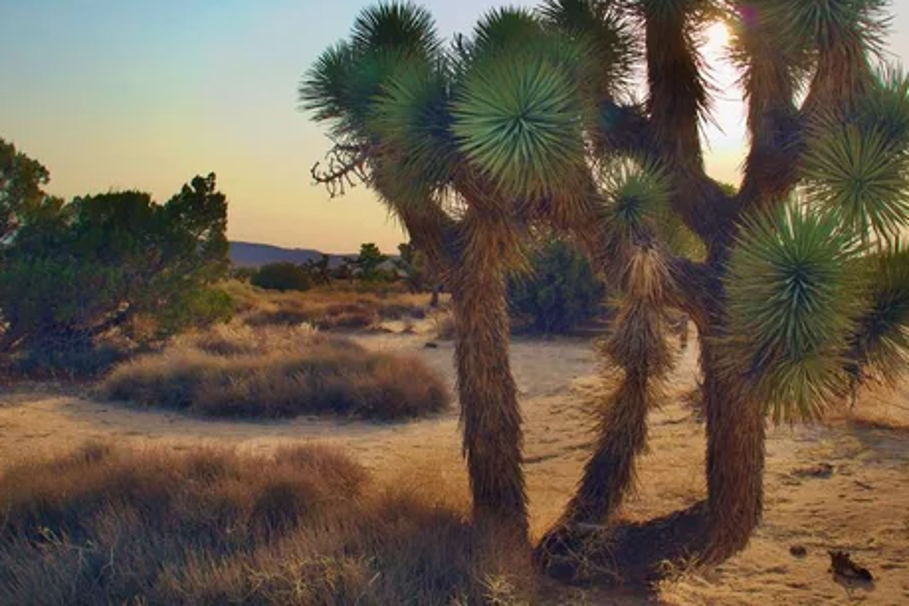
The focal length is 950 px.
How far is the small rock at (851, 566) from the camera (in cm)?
713.3
